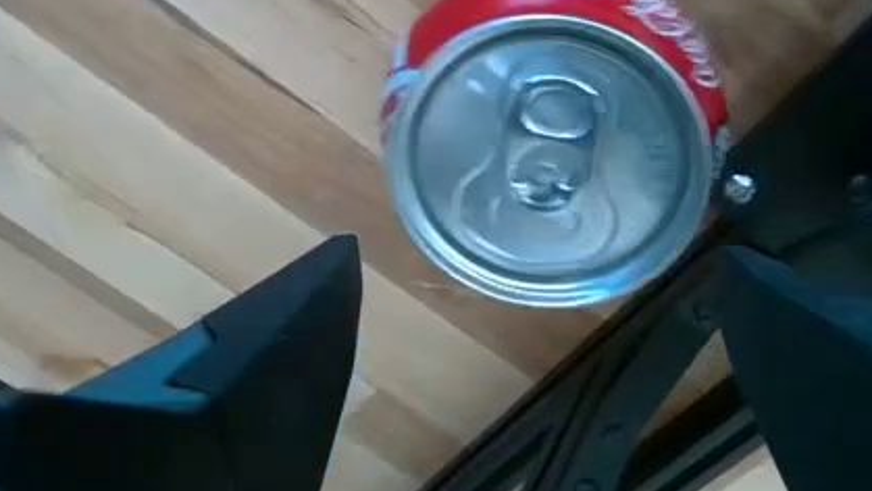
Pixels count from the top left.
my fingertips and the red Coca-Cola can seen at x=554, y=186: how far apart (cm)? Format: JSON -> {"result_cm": 1.4}
